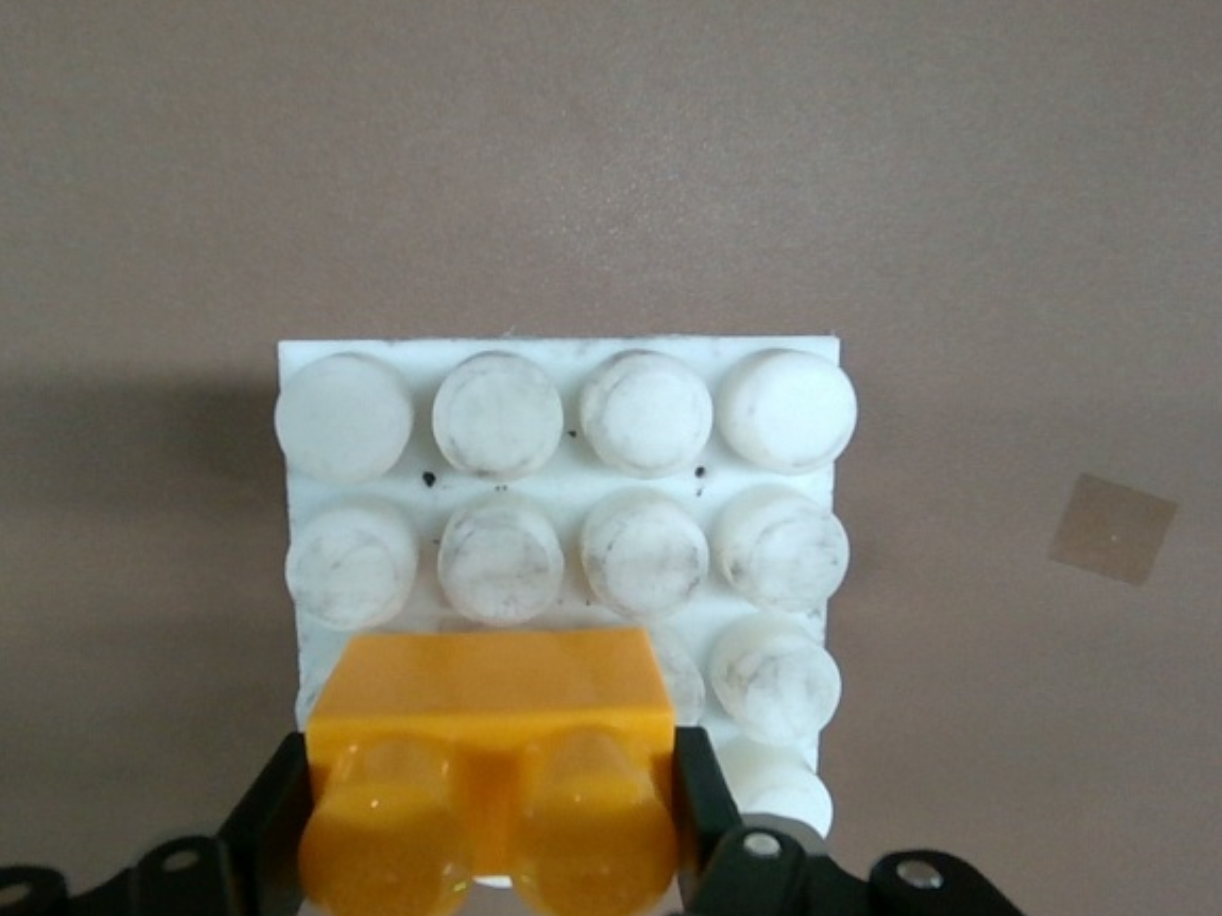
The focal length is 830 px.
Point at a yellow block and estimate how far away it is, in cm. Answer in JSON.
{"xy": [491, 776], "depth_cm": 13.7}
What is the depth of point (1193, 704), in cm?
21.8
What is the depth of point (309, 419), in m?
0.165
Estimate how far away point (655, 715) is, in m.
0.140
